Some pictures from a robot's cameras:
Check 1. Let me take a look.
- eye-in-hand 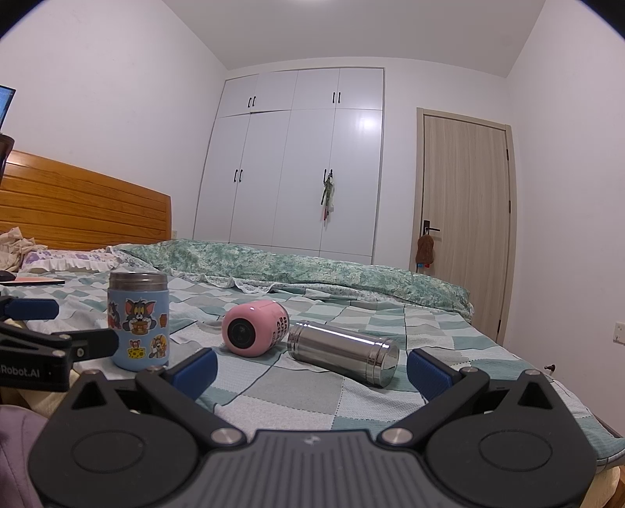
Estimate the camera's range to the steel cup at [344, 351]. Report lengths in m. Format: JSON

{"estimate_m": 0.37}

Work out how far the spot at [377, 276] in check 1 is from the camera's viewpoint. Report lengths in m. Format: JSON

{"estimate_m": 1.17}

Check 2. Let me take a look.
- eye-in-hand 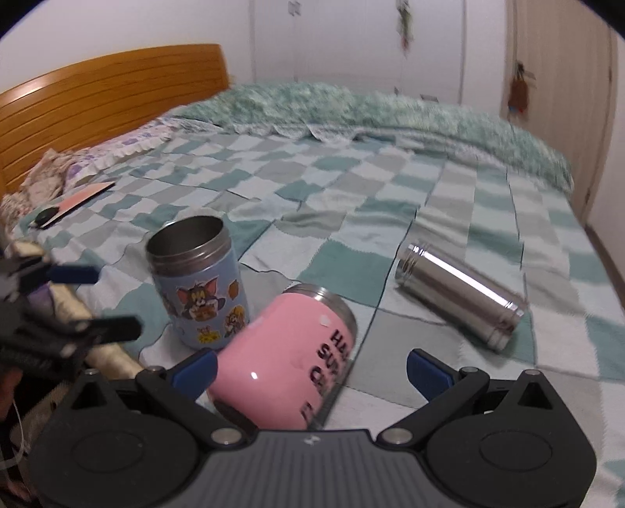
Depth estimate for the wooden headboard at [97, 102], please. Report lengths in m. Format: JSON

{"estimate_m": 0.99}

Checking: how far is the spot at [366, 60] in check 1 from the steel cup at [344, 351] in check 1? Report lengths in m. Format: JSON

{"estimate_m": 3.05}

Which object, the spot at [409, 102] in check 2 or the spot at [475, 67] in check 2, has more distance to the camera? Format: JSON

{"estimate": "spot at [475, 67] in check 2"}

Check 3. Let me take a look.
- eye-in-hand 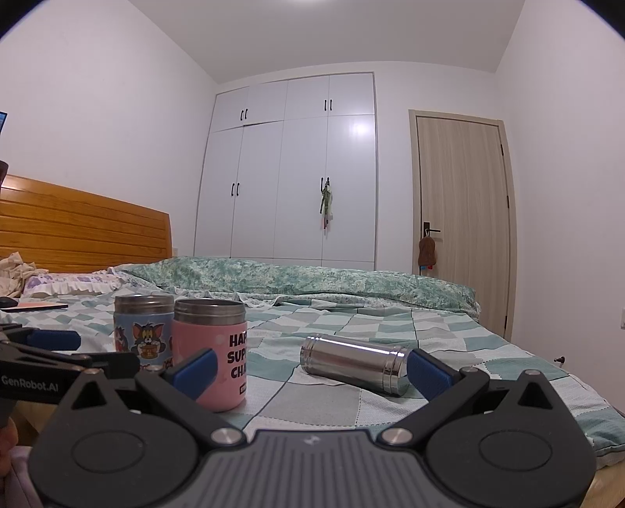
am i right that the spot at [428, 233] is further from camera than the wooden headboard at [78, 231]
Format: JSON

{"estimate": true}

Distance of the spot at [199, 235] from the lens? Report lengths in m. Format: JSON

{"estimate_m": 2.73}

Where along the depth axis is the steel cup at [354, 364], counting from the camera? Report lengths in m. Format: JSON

{"estimate_m": 0.36}

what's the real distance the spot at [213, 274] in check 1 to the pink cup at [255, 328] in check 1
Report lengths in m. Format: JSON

{"estimate_m": 0.98}

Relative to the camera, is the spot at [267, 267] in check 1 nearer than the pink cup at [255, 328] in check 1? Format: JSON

{"estimate": false}

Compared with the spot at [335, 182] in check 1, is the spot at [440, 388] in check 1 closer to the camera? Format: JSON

{"estimate": true}

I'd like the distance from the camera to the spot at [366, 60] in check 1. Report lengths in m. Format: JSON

{"estimate_m": 2.27}

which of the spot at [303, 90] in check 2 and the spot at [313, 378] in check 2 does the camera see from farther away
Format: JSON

{"estimate": "spot at [303, 90] in check 2"}

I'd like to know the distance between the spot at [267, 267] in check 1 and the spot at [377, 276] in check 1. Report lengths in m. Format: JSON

{"estimate_m": 0.49}

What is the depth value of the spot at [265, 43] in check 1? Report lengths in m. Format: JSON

{"estimate_m": 2.20}

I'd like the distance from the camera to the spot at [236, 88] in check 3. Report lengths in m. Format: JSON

{"estimate_m": 2.64}

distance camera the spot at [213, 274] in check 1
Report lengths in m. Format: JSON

{"estimate_m": 1.31}

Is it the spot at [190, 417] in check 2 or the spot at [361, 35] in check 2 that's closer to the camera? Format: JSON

{"estimate": "spot at [190, 417] in check 2"}

